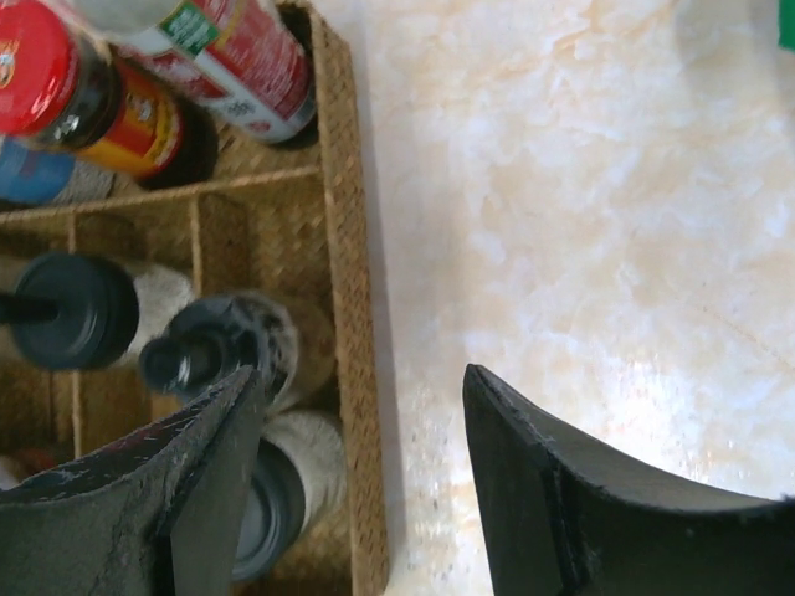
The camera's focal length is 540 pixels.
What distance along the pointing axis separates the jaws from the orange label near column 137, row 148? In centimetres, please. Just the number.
18.2
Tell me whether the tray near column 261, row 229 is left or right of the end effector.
left
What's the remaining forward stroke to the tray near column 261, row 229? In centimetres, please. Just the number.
18.9
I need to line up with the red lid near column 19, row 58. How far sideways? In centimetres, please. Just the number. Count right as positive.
-16.0
